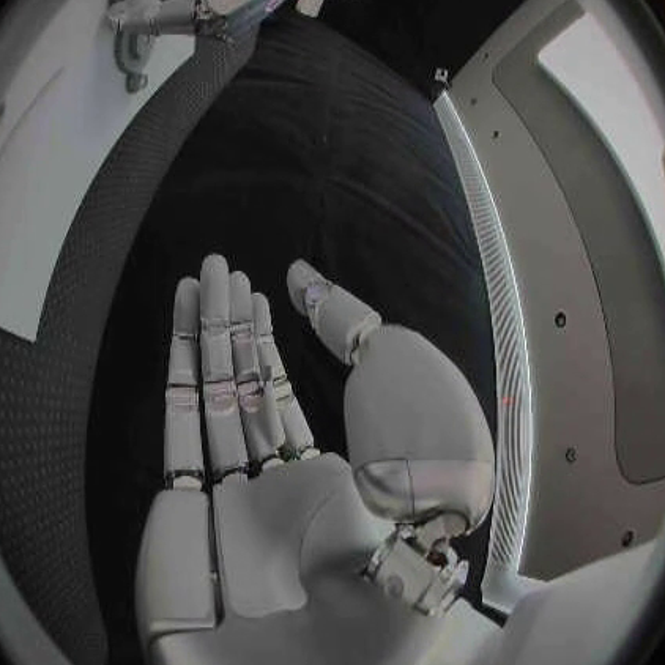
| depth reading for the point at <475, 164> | 1925 mm |
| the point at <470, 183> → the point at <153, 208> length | 2905 mm |
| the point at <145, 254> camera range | 230 mm |
